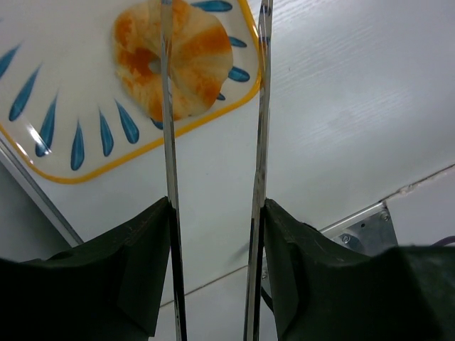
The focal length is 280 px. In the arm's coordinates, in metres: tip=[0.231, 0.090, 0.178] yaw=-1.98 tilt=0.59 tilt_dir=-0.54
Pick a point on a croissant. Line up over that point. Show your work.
Croissant: at (201, 56)
Spot straight below the gripper: (210, 143)
Offset right in the picture ≈ -0.007 m
Offset up in the picture ≈ 0.086 m
Picture right, in the arm's axes = (cos(yaw), sin(yaw)) = (cos(-1.98), sin(-1.98)) = (-0.398, -0.917)
Picture up, in the arm's axes = (-sin(yaw), cos(yaw)) = (0.917, -0.398)
Move = offset right × picture right + offset up × picture up = -0.007 × (-0.398, -0.917) + 0.086 × (0.917, -0.398) = (0.082, -0.028) m
New position = tip + move = (0.231, 0.090) + (0.082, -0.028) = (0.313, 0.062) m
Distance to move = √(0.082² + (-0.028)²) = 0.087 m
Already lined up (within 0.02 m)? 0.087 ≥ 0.02, so no
